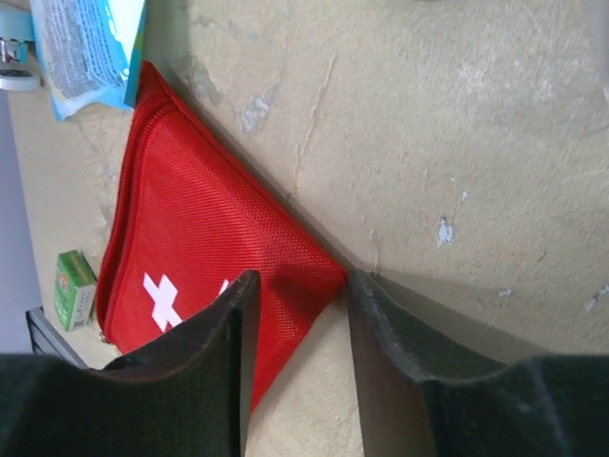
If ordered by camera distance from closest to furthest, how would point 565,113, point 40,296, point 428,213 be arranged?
point 565,113 → point 428,213 → point 40,296

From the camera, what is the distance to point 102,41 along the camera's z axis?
20.5 centimetres

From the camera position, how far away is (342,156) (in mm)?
146

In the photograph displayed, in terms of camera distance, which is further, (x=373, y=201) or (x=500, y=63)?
(x=373, y=201)

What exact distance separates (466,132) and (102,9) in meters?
0.171

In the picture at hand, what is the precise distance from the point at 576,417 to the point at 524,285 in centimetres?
9.1

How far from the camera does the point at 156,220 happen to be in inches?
8.34

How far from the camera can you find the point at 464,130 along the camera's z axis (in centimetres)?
11.6

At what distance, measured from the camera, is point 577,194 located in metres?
0.101

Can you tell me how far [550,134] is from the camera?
10.2cm

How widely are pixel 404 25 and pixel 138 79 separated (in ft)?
0.431

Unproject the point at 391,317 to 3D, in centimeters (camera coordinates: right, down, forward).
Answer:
(2.0, 2.0, 10.0)

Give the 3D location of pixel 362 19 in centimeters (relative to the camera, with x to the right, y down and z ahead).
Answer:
(1.7, -6.1, 12.9)

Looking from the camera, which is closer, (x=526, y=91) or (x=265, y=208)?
(x=526, y=91)

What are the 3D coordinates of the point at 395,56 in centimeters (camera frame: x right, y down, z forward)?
(2.6, -4.9, 12.5)

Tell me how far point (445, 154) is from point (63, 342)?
0.437 meters

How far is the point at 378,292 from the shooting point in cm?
11.9

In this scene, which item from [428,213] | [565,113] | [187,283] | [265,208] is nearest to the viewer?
[565,113]

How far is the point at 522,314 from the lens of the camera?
116 mm

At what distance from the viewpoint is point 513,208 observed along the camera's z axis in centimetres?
11.2

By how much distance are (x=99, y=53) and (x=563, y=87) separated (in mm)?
199

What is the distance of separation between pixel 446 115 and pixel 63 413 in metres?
0.111

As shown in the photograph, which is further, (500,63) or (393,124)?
(393,124)
